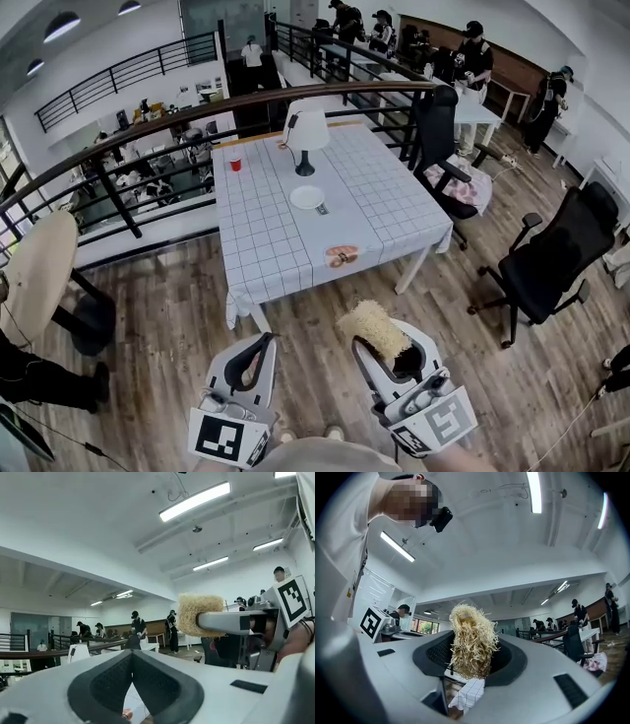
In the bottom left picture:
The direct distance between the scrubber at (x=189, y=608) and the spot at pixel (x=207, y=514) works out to 3.20 m.
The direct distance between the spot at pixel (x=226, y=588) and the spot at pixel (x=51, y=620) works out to 8.99 m.
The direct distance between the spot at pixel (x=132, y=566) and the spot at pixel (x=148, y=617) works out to 3.58 m.
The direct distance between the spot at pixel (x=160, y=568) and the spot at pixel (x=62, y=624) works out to 6.13 m.
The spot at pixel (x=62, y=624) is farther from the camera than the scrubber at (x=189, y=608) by 4.65 m.
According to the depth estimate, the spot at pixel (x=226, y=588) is 4.79 m from the camera.
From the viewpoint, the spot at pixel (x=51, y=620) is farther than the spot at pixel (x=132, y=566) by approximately 1.61 m.
